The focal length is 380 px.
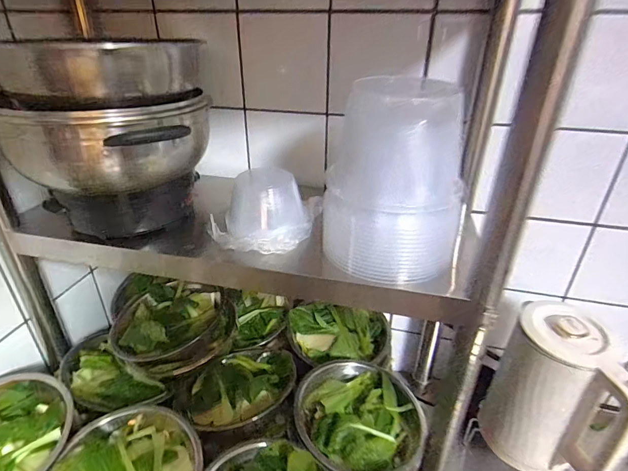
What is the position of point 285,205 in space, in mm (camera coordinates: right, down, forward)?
(-40, -41, 524)

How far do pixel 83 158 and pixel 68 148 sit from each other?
0.019 metres

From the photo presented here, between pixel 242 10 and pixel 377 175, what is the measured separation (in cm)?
39.7

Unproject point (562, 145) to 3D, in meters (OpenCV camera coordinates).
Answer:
(0.440, -0.160, 0.684)

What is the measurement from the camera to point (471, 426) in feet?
2.313

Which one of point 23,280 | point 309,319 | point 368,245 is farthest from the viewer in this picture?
point 309,319

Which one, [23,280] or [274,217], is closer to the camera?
[274,217]

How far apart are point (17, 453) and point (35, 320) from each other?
20.8 centimetres

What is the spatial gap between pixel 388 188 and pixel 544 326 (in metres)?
0.352

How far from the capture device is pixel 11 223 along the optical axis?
54.6 centimetres

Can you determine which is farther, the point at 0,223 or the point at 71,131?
the point at 0,223

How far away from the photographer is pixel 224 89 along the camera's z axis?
0.670 m

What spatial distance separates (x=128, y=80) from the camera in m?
0.453

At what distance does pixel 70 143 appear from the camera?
453 millimetres

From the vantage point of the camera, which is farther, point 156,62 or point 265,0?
point 265,0

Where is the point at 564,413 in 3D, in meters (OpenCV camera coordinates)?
(0.358, 0.254, 0.551)

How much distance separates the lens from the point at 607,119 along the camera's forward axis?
717 mm

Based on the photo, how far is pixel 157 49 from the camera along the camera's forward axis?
1.486 ft

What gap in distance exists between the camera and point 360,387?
0.611 m

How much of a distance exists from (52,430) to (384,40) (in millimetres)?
732

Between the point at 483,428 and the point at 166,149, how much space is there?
26.64 inches

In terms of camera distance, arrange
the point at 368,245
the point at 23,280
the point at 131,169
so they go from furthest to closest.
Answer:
1. the point at 23,280
2. the point at 131,169
3. the point at 368,245

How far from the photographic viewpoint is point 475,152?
1.919ft
